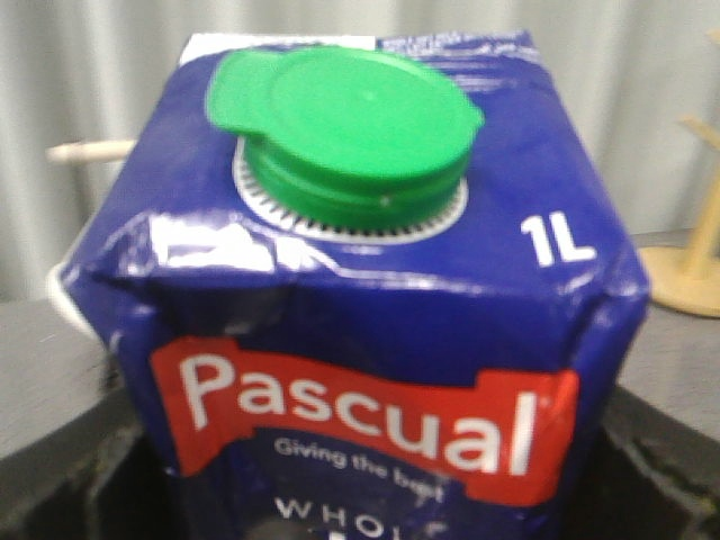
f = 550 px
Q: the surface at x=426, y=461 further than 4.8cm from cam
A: Yep
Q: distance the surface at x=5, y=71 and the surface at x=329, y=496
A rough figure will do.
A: 53cm
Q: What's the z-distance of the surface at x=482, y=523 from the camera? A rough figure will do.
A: 8cm
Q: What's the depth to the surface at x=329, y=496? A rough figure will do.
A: 8cm
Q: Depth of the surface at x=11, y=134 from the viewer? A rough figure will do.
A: 50cm
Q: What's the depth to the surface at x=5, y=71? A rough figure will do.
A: 48cm
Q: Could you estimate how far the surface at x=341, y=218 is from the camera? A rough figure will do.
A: 6cm
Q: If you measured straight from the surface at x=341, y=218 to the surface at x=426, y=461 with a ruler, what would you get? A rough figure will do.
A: 3cm
